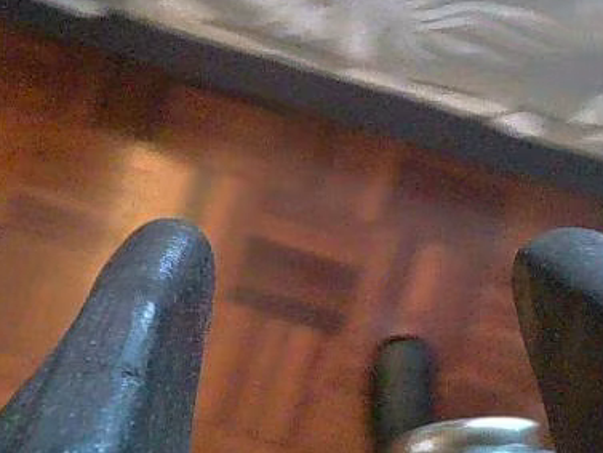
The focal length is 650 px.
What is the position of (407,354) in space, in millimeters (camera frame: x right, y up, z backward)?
(105, -128, -633)

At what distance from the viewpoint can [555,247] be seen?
0.297 feet

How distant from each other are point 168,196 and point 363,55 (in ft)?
1.093

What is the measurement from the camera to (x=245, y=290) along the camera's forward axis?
65.8 centimetres

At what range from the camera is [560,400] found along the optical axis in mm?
87

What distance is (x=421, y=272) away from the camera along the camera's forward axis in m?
0.649

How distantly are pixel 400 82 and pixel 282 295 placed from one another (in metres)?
0.311

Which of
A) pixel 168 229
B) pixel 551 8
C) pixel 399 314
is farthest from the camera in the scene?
pixel 399 314

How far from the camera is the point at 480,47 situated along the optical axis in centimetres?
33.7

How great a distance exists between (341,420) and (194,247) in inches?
23.39

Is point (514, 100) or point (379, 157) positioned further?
point (379, 157)

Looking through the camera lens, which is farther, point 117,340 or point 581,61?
point 581,61

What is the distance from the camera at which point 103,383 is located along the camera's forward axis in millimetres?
61

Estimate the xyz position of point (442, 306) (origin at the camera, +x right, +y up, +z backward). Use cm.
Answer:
(14.3, -8.2, -64.7)

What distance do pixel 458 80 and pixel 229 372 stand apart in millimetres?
401

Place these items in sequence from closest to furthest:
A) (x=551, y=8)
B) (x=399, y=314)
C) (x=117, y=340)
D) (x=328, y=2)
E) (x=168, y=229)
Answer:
1. (x=117, y=340)
2. (x=168, y=229)
3. (x=551, y=8)
4. (x=328, y=2)
5. (x=399, y=314)

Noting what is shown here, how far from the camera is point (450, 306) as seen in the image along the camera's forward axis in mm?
647

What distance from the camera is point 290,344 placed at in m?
0.656

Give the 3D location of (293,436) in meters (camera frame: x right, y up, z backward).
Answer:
(-0.008, -0.215, -0.653)

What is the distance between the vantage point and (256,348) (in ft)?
2.156

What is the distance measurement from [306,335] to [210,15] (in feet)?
1.184

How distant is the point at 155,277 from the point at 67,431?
25mm

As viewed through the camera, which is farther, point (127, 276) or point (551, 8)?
point (551, 8)
